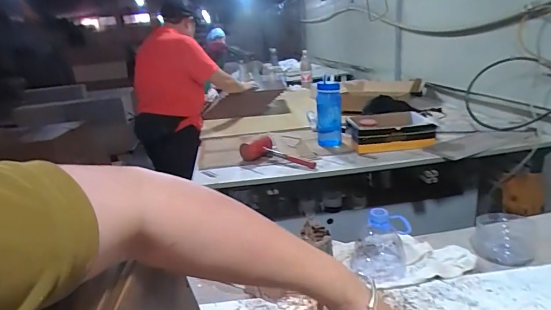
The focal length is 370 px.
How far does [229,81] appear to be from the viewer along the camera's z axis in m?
2.11

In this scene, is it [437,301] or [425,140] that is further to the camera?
[425,140]

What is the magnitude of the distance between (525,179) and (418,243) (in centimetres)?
102.8

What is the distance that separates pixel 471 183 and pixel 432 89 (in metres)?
0.62

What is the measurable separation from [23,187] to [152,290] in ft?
0.76

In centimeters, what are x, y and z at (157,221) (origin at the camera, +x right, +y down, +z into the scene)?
(-8.8, 4.9, 27.8)

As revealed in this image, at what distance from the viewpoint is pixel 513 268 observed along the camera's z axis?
2.272 feet

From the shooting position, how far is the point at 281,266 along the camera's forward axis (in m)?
0.31

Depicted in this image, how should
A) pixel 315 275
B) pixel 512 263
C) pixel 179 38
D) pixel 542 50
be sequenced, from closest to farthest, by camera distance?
pixel 315 275
pixel 512 263
pixel 542 50
pixel 179 38

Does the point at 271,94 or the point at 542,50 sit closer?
the point at 542,50

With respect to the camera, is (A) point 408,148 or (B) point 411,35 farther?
(B) point 411,35

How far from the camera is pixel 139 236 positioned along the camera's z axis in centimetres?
27.4

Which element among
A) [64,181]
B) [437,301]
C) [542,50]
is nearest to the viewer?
[64,181]

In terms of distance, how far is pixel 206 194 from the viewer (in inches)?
12.13

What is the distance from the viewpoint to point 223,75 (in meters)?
2.03

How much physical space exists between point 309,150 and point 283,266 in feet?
4.30

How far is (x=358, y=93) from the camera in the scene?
7.360ft

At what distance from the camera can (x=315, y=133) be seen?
1.77 m

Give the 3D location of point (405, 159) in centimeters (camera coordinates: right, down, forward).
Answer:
(47.8, 1.5, 137.0)

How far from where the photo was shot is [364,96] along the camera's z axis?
2.15m

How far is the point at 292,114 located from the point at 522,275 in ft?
5.47

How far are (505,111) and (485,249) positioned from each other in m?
1.09

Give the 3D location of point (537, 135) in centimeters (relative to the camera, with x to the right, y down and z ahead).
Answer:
(100.8, -7.6, 143.8)
